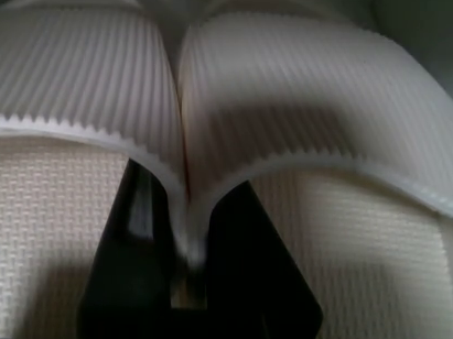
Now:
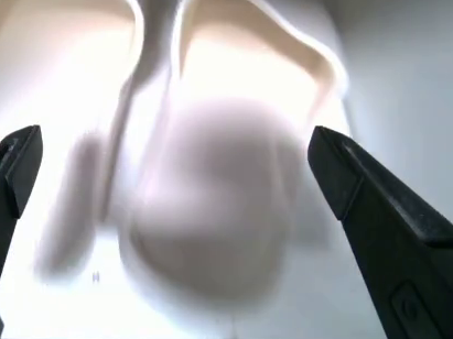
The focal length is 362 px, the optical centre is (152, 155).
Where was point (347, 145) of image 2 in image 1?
on the gripper
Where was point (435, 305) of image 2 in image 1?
on the gripper
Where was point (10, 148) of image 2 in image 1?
on the gripper
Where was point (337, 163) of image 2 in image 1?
on the gripper
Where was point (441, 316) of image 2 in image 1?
on the gripper
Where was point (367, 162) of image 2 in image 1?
on the gripper
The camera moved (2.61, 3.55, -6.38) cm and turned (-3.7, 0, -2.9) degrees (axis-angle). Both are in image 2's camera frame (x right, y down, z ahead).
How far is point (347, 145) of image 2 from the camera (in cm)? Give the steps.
In image 1: it moves with the camera, so can't triangulate
Depth by eye ≈ 10.5 cm
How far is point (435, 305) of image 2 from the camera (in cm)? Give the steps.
In image 1: it moves with the camera, so can't triangulate
Depth by eye ≈ 7.0 cm
